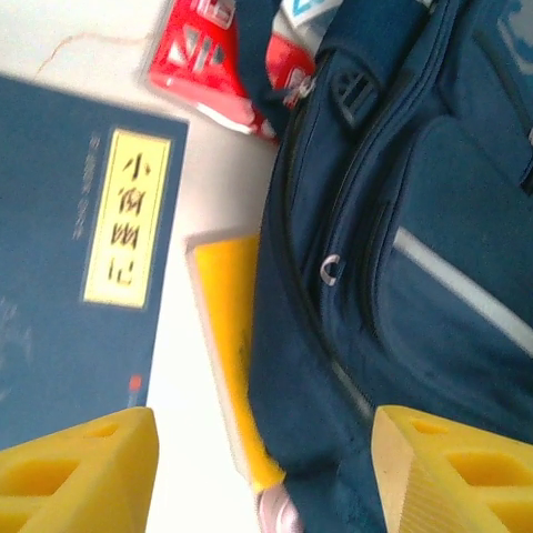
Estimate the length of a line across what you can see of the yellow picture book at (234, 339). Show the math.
True span ≈ 13.9 cm
Opposite edges: (223, 240), (250, 482)
Apparent span = √((250 − 223)² + (482 − 240)²) = 244 px
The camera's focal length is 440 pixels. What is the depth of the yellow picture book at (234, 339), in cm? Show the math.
Distance from the camera = focal length × true span ÷ apparent span = 440 × 13.9 ÷ 244 = 25.1 cm
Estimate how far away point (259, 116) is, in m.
0.279
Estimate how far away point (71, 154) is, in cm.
22.4
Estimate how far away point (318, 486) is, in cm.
20.7
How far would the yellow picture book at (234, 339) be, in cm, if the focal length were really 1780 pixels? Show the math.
Distance from the camera = focal length × true span ÷ apparent span = 1780 × 13.9 ÷ 244 = 101.4 cm
